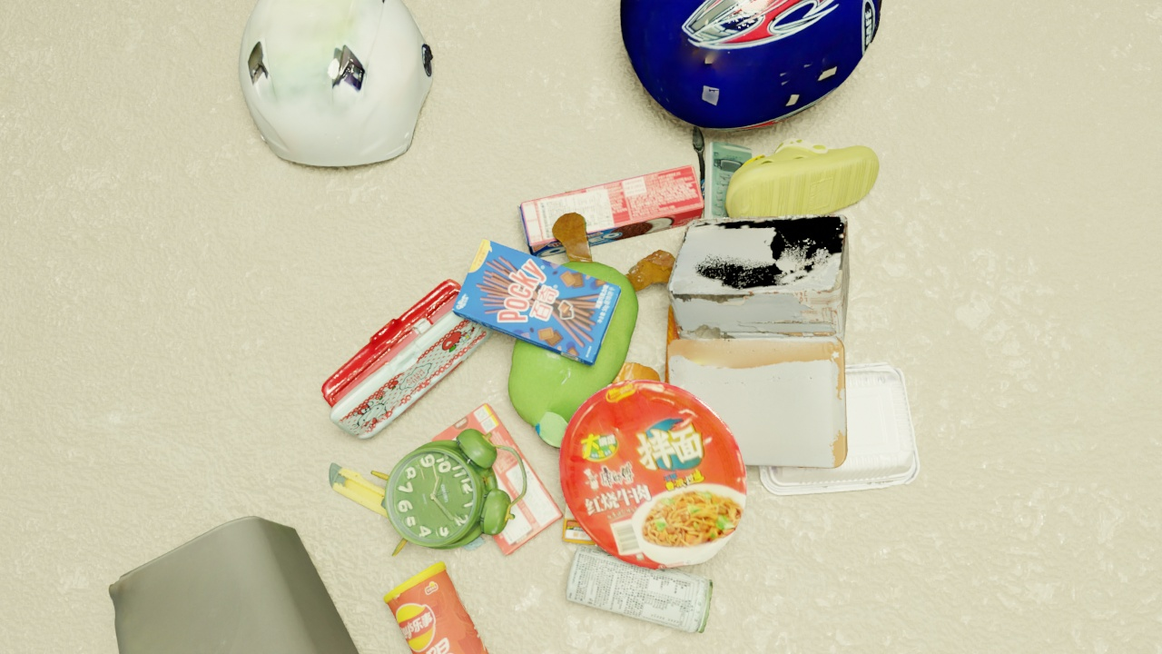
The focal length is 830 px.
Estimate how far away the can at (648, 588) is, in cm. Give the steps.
Endpoints: (570, 571), (709, 608)
Real size ≈ 15.0 cm
Size in the image = √((709 − 570)² + (608 − 571)²) = 144 px
Distance from the camera = focal length × real size / size in the image = 830 × 15.0 / 144 = 86.5 cm
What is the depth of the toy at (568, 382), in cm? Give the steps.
Endpoints: (583, 215), (518, 414)
Real size ≈ 23.0 cm
Size in the image = √((583 − 518)² + (414 − 215)²) = 209 px
Distance from the camera = focal length × real size / size in the image = 830 × 23.0 / 209 = 91.3 cm
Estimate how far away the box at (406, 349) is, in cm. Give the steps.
Endpoints: (324, 400), (460, 286)
Real size ≈ 19.5 cm
Size in the image = √((460 − 324)² + (400 − 286)²) = 177 px
Distance from the camera = focal length × real size / size in the image = 830 × 19.5 / 177 = 91.4 cm
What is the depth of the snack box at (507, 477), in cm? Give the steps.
Endpoints: (457, 420), (535, 536)
Real size ≈ 15.4 cm
Size in the image = √((535 − 457)² + (536 − 420)²) = 140 px
Distance from the camera = focal length × real size / size in the image = 830 × 15.4 / 140 = 91.3 cm
